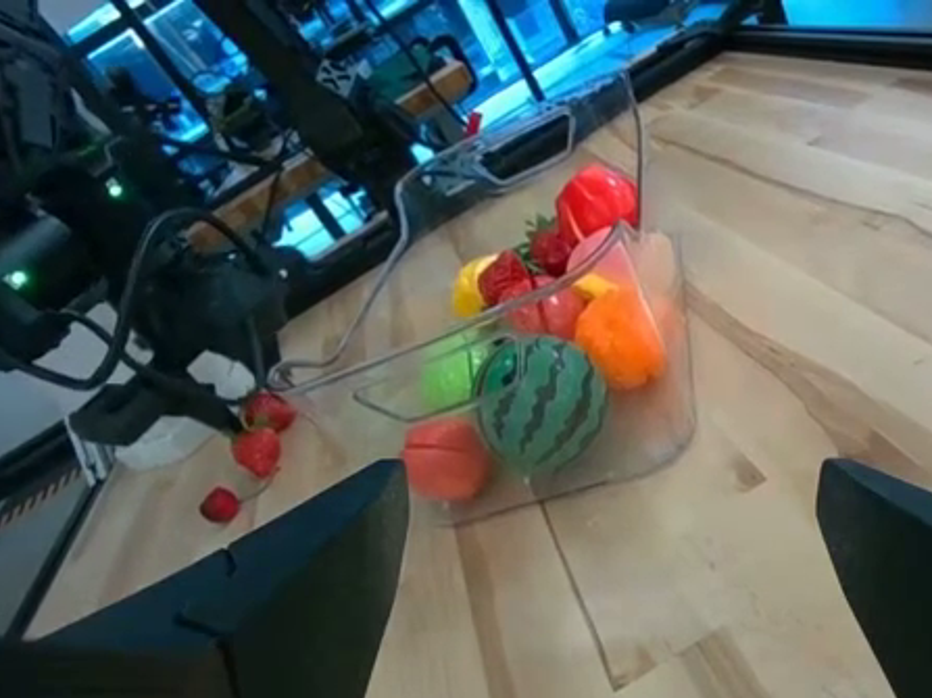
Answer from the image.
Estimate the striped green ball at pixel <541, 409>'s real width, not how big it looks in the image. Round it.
0.06 metres
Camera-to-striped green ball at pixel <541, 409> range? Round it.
0.29 metres
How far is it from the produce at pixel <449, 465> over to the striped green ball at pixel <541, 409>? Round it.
0.06 metres
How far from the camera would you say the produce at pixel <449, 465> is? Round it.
0.32 metres
